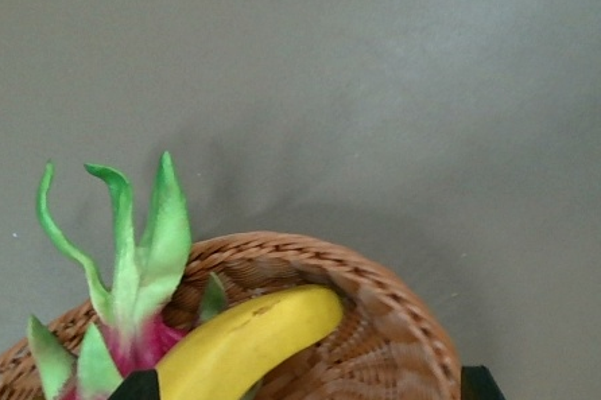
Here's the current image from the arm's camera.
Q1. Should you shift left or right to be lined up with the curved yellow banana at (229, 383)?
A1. Left.

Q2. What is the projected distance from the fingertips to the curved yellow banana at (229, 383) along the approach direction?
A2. 78 mm.

